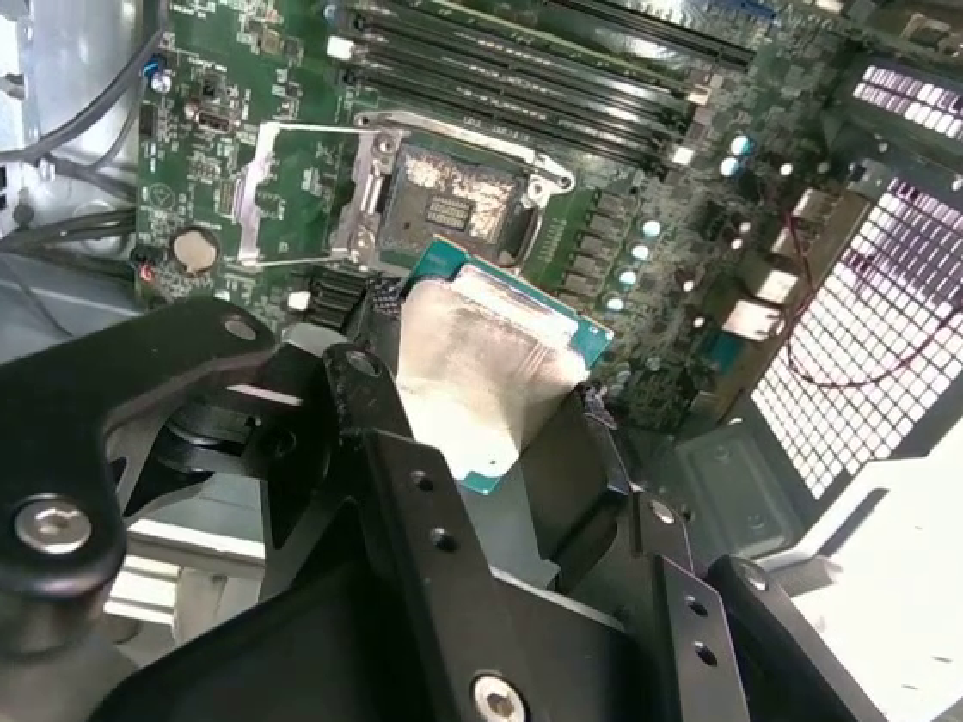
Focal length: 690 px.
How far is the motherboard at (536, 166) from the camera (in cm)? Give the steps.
Physical size ≈ 28.4 cm
Edge pixels: (156, 67), (780, 231)
Size in the image = √((780 − 156)² + (231 − 67)²) = 645 px
Distance = focal length × physical size ÷ size in the image = 690 × 28.4 ÷ 645 = 30.4 cm
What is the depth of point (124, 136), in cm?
31.5
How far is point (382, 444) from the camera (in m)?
0.090
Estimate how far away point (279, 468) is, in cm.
10.9
